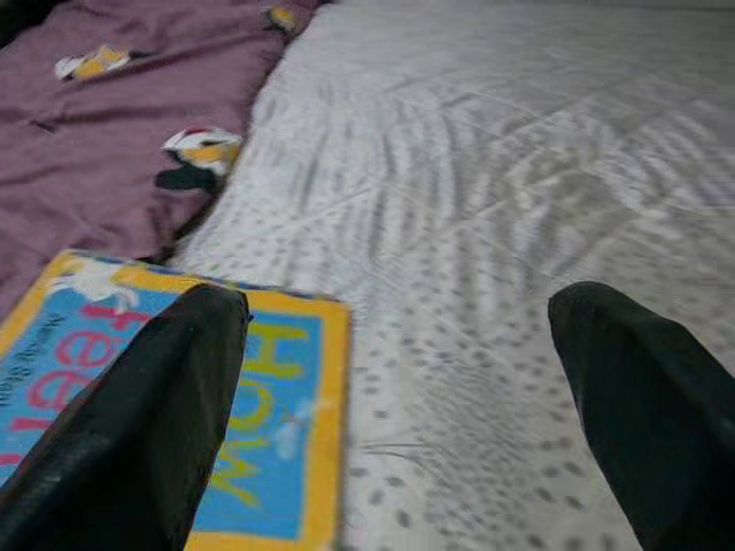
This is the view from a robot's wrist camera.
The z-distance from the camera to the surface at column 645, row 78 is 28 inches.
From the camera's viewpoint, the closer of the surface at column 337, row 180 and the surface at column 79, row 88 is the surface at column 337, row 180.
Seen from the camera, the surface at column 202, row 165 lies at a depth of 17 inches.
